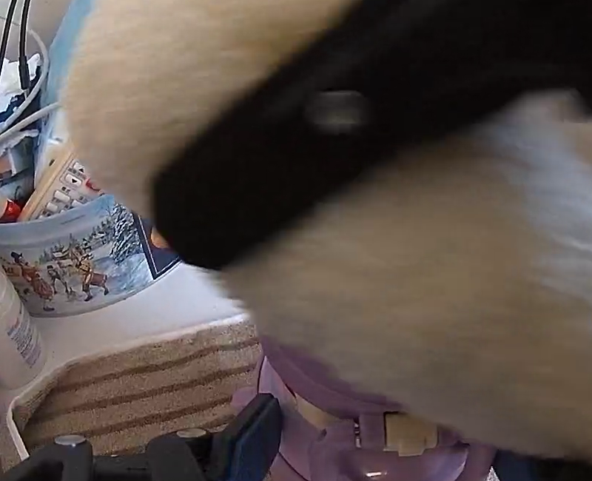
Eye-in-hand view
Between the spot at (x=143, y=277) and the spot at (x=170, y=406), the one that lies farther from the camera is the spot at (x=143, y=277).
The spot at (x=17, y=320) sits 30.1 centimetres from the camera.
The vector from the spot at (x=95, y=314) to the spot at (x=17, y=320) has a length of 6.5 centimetres.
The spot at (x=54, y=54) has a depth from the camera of 36.0 centimetres.
